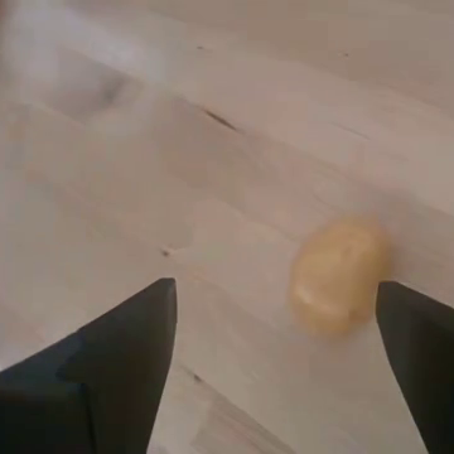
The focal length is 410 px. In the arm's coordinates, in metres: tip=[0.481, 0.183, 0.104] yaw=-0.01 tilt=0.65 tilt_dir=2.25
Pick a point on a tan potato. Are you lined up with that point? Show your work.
Tan potato: pixel (341, 265)
Spot straight below the gripper: (350, 287)
Error right in the picture ≈ -0.003 m
Error up in the picture ≈ 0.010 m
Picture right, in the arm's axes = (cos(yaw), sin(yaw)) = (cos(-0.01), sin(-0.01)) = (1.000, -0.010)
Picture up, in the arm's axes = (-sin(yaw), cos(yaw)) = (0.010, 1.000)
Move = error right × picture right + error up × picture up = -0.003 × (1.000, -0.010) + 0.010 × (0.010, 1.000) = (-0.003, 0.010) m
Goal = tip + move = (0.481, 0.183) + (-0.003, 0.010) = (0.478, 0.193) m
Length of the move = √((-0.003)² + 0.010²) = 0.010 m
Lined up (within 0.02 m)? 0.010 < 0.02, so yes
